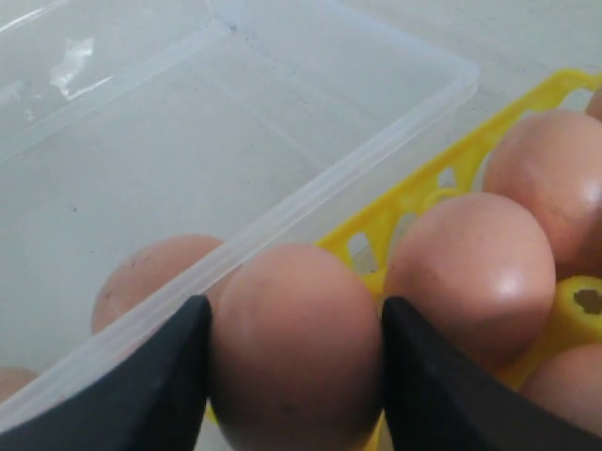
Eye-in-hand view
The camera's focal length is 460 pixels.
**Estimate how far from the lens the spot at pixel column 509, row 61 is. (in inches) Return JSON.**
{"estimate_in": 10}

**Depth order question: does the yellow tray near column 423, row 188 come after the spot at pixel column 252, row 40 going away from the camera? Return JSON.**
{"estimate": false}

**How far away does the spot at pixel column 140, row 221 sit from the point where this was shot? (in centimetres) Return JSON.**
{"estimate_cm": 24}

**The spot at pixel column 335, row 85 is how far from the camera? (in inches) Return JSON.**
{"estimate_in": 10}

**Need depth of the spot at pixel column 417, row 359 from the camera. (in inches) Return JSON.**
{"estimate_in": 3}

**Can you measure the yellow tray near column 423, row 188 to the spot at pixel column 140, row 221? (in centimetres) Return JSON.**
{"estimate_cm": 14}

